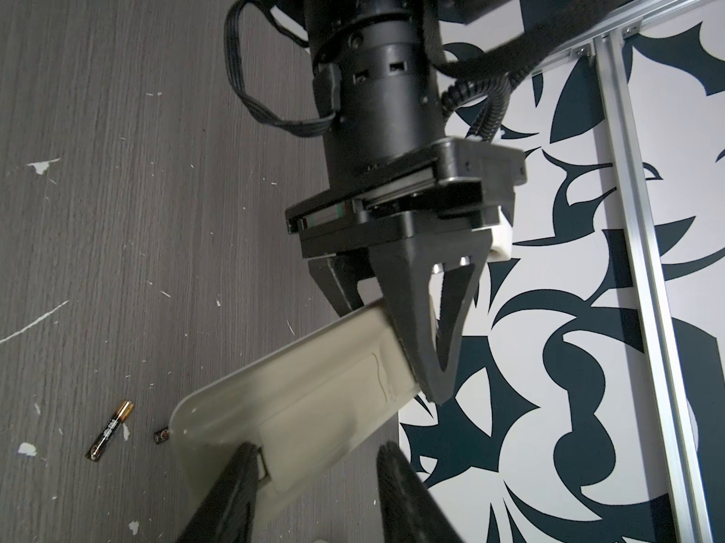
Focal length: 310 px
**Question:** Were this image turned on its side clockwise, would the batteries be shown above or below the remote?
**Answer:** Above

**Question:** With x increasing toward the image's left edge, which of the remote or the batteries has the larger x?
**Answer:** The batteries

**Question:** Which would a tape measure from the camera show a bigger reading for, the remote or the batteries?
**Answer:** The batteries

